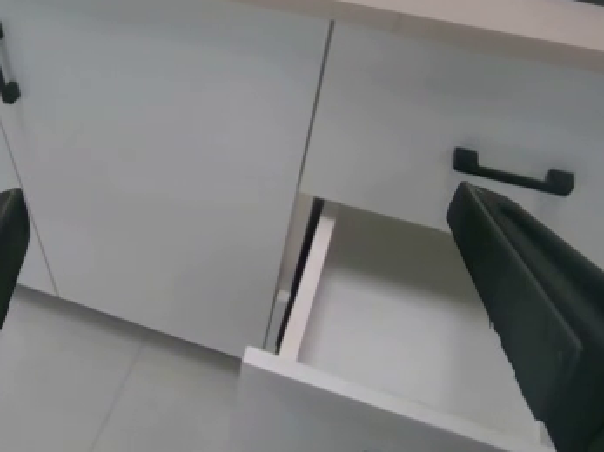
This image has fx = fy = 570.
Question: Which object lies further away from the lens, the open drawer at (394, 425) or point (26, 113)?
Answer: point (26, 113)

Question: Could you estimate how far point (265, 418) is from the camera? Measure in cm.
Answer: around 58.5 cm

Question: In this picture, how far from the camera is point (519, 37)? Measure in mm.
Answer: around 475 mm

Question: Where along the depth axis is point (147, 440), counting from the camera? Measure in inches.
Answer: around 38.7 in

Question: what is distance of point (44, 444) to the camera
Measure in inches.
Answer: around 37.2 in

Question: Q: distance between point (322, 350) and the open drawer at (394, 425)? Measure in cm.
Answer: around 21.2 cm

